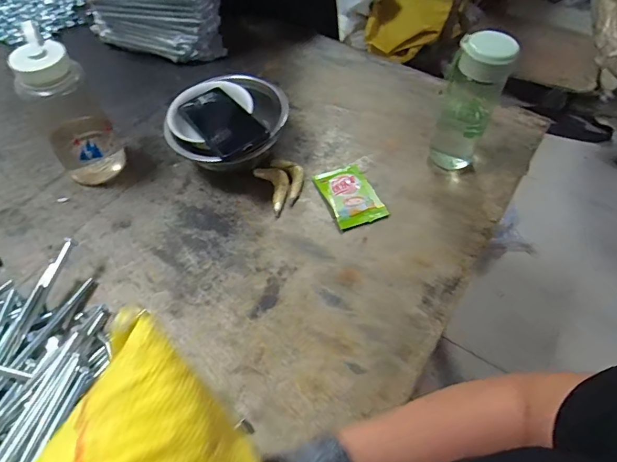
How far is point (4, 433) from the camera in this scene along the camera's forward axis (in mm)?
432

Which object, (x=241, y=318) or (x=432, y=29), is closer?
(x=241, y=318)

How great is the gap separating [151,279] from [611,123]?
1991 millimetres

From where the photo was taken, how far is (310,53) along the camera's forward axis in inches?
34.54

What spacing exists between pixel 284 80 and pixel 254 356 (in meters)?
0.54

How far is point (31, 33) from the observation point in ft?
1.69

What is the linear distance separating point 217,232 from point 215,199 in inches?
2.45

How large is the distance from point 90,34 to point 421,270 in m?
0.82

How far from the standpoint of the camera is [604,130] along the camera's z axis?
1756 mm

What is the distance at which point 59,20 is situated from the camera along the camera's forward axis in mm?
903

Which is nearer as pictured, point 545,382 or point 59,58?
point 545,382

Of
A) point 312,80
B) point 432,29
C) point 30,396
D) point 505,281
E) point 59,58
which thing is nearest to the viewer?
point 30,396

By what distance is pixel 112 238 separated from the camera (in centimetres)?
59.3

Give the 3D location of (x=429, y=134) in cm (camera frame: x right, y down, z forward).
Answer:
(20.8, -16.5, 72.4)

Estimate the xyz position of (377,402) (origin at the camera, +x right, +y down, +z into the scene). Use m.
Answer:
(0.078, 0.194, 0.476)

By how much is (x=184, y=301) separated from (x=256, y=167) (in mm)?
244

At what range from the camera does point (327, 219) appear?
61.8cm

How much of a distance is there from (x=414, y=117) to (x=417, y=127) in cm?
2.8

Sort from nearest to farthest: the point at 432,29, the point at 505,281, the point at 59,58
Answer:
1. the point at 59,58
2. the point at 505,281
3. the point at 432,29

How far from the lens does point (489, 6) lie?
2.07 m

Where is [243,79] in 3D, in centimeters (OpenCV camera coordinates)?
(-10.5, -24.3, 67.3)

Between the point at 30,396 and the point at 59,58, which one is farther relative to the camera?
the point at 59,58

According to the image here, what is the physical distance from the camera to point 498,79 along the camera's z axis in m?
0.53
